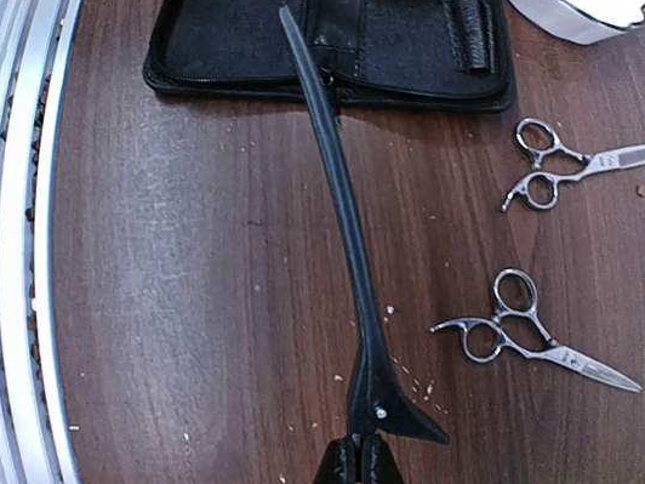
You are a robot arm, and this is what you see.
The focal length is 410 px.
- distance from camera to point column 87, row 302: 0.198 m.
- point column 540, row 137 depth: 0.230 m.
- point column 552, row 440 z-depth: 0.206 m.
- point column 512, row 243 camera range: 0.220 m.
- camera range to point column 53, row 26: 0.218 m.
